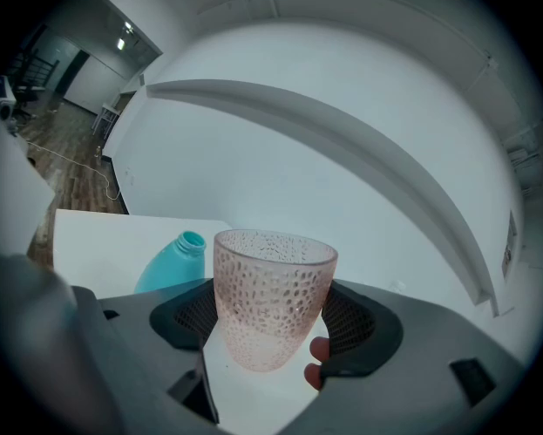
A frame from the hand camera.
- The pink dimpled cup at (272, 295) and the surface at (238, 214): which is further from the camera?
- The farther one is the surface at (238, 214).
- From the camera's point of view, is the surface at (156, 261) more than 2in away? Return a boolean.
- true
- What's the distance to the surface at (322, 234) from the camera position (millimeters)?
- It's 571mm away.
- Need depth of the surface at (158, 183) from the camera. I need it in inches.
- Depth: 34.0in.
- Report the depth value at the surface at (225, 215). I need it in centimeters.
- Around 68.8cm.
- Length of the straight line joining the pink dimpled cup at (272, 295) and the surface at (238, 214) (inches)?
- Somewhere around 25.2in.
